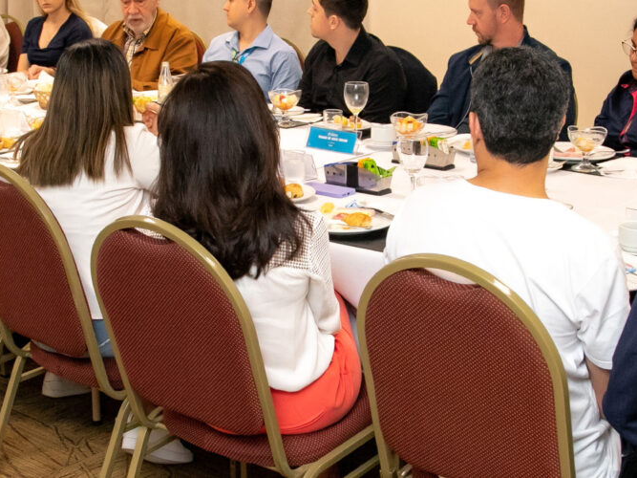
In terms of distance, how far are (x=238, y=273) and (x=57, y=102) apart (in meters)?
0.76

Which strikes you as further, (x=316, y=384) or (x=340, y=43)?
(x=340, y=43)

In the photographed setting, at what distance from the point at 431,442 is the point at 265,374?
321mm

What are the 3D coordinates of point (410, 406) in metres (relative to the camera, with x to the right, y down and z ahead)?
(0.15, 0.27, 1.87)

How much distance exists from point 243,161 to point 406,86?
2.82 meters

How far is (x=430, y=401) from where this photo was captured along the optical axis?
5.99 ft

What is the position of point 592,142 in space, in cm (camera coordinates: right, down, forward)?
(76, -27, 330)

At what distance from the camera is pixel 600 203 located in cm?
287

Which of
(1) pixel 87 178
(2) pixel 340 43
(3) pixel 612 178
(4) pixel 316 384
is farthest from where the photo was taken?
(2) pixel 340 43

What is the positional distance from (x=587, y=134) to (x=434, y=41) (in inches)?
131

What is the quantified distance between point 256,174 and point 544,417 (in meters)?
0.75

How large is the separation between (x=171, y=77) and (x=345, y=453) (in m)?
2.65

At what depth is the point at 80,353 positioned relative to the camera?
2.47 meters

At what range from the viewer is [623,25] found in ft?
18.7

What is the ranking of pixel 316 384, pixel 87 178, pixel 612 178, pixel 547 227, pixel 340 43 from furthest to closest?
pixel 340 43 > pixel 612 178 > pixel 87 178 > pixel 316 384 > pixel 547 227

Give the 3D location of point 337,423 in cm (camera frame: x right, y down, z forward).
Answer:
(4, 34, 220)

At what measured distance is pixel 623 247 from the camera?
2.42m

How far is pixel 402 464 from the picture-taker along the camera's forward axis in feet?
6.95

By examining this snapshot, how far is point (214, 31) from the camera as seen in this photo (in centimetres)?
758

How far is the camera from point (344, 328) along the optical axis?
2370mm

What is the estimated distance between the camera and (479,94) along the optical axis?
2025 mm

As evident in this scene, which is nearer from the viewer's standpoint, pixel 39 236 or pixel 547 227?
pixel 547 227

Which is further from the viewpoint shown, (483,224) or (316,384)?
(316,384)
